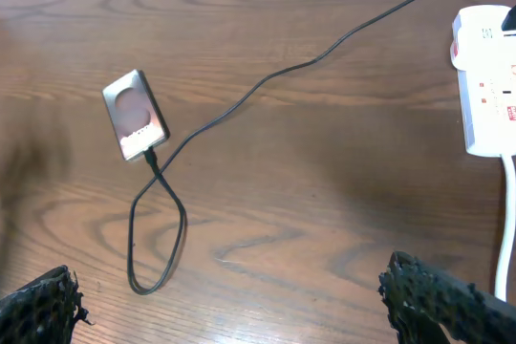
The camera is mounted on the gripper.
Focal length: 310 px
(1) The charger near [488, 49] is the target. How far do I shift sideways and vertically to align? (Unit: cm)
Solution: 29.4 right, 5.2 up
(2) Estimate how much forward motion is left before the fingertips come level with the charger near [488, 49]. (Unit: cm) Just the number.
Solution: 29.3
